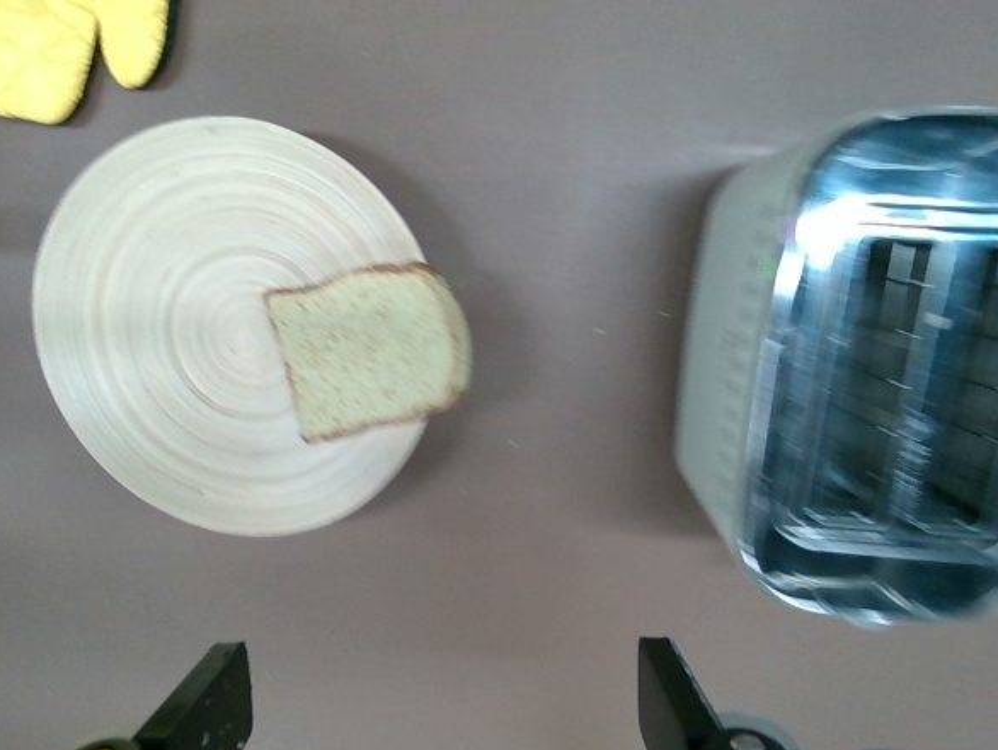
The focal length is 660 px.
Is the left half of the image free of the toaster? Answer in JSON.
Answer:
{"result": "yes"}
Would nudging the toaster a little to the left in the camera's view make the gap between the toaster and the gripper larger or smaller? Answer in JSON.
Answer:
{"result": "smaller"}
